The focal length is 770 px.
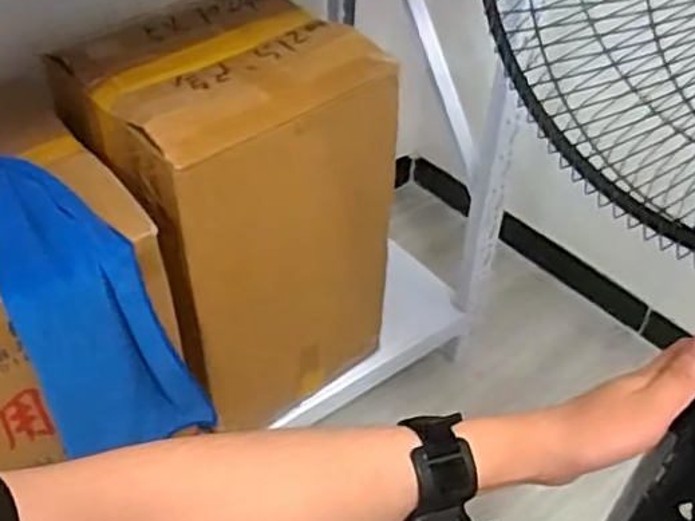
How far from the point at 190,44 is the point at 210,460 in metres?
0.687

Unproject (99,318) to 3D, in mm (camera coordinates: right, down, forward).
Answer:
(-263, 61, 795)

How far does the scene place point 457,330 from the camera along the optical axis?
53.93 inches

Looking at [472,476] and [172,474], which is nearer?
[172,474]

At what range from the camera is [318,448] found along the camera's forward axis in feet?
1.293

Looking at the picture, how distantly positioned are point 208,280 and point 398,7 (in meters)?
0.654

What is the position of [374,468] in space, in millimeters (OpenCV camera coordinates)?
(14, 110, 403)

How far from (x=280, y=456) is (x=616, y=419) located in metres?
0.190

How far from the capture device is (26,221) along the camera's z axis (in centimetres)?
78.6

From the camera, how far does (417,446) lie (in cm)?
41.7

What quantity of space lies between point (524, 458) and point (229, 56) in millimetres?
640

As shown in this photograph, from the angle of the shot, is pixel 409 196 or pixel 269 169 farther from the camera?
pixel 409 196

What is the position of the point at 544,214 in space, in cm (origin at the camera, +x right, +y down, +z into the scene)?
(39.2, -9.0, 156.8)

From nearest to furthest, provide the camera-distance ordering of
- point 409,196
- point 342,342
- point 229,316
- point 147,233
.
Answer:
point 147,233 → point 229,316 → point 342,342 → point 409,196

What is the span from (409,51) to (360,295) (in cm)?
54.6

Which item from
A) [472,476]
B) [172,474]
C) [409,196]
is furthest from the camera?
[409,196]

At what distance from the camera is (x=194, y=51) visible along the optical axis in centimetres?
92.7

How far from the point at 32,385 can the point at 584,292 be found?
112.1 centimetres

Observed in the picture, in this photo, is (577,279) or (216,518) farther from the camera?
(577,279)

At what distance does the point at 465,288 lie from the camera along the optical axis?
4.406 feet

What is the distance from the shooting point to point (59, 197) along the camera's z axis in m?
0.794

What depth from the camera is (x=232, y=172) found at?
84.5 cm

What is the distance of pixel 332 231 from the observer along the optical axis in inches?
41.83
